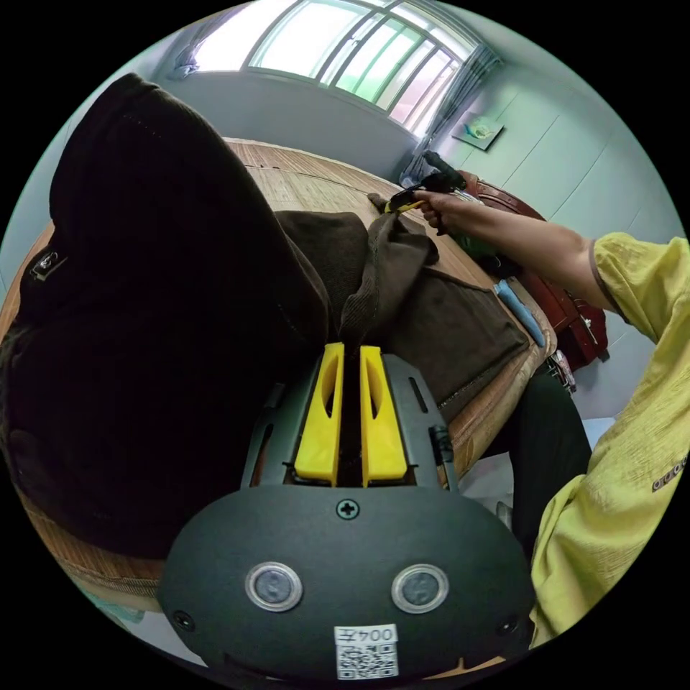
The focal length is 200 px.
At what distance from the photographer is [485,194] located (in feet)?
4.987

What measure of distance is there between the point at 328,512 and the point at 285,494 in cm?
1.3

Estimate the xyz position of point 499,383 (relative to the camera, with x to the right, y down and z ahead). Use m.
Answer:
(0.290, 0.059, 0.326)

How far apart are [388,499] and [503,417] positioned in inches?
14.87

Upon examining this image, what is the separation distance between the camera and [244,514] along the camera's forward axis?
4.3 cm

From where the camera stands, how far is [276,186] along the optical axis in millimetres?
411

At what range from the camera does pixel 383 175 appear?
1946mm

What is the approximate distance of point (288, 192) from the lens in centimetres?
41.1

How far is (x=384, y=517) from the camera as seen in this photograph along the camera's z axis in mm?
44

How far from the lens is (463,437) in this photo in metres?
0.227

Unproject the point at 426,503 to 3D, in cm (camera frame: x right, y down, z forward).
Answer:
(2.2, 4.3, 4.6)

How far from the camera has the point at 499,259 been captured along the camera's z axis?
3.461 ft

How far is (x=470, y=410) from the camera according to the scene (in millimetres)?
257

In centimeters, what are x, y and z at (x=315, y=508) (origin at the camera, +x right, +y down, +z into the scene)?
(-0.9, 4.3, 4.6)
